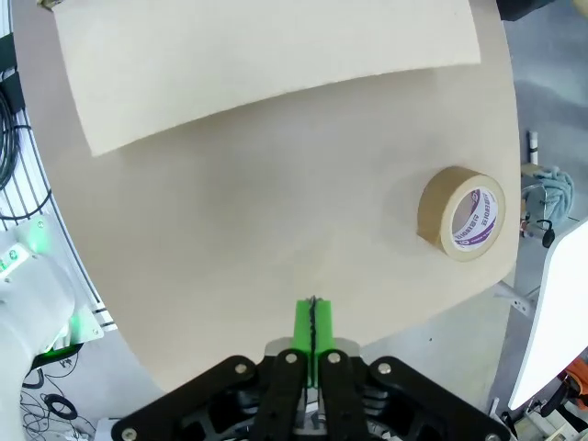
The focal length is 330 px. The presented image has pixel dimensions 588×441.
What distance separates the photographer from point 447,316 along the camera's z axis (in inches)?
68.42

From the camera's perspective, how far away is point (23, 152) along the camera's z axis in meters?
0.379

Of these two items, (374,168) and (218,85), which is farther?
(374,168)

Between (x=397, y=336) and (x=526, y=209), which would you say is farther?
(x=397, y=336)

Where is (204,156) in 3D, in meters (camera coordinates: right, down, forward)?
(-0.090, -0.073, 0.316)

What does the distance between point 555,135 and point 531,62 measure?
19.50 inches

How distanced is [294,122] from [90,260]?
0.274 metres

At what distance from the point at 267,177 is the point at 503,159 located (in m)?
0.335

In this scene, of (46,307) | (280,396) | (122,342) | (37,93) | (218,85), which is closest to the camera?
(280,396)

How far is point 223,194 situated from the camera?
0.333 meters

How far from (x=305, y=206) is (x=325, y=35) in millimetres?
189

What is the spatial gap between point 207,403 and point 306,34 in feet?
0.747

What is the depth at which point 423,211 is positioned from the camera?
38.1 cm

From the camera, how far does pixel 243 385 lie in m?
0.096

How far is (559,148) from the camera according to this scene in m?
1.548

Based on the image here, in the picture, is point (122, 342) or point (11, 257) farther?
point (122, 342)

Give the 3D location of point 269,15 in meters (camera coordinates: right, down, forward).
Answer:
(-0.017, -0.150, 0.195)

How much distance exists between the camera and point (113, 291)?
0.341 meters

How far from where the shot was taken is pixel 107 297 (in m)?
0.342

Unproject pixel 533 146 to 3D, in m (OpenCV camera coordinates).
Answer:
(1.347, -0.464, 1.456)

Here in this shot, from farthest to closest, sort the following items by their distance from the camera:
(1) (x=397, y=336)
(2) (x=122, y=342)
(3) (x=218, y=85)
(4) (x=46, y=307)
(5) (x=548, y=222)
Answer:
(1) (x=397, y=336), (2) (x=122, y=342), (5) (x=548, y=222), (4) (x=46, y=307), (3) (x=218, y=85)

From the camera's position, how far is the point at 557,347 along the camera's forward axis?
0.685 m

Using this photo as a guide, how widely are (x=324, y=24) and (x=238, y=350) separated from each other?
0.378 meters
